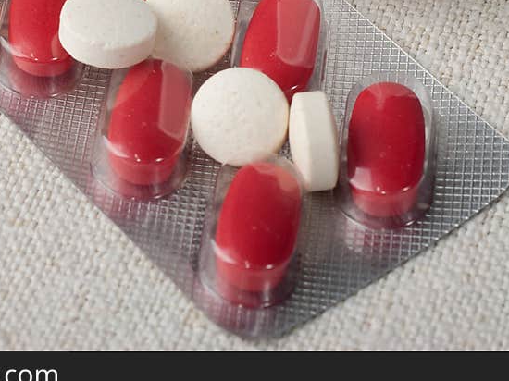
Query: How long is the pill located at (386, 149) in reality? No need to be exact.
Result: about 14 millimetres
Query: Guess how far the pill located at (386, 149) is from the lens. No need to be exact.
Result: about 188 millimetres
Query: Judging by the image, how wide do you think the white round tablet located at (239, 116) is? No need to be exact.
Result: about 11 millimetres
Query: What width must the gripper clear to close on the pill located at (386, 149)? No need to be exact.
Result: about 8 millimetres
